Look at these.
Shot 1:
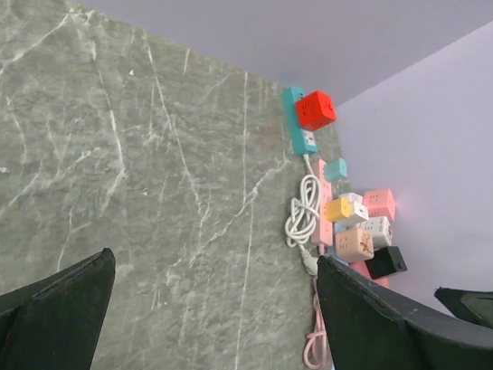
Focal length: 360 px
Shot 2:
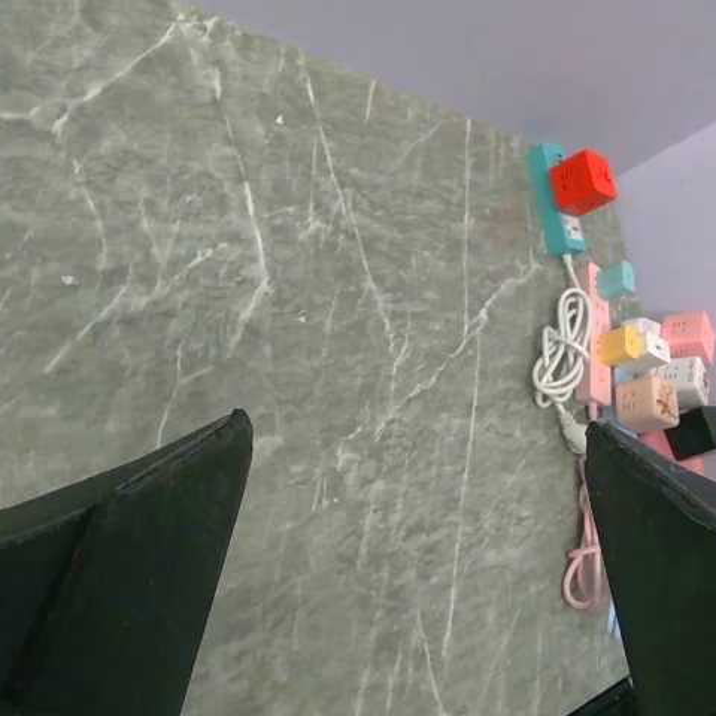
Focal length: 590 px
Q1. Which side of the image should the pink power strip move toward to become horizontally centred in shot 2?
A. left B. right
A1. A

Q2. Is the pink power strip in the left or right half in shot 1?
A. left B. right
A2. B

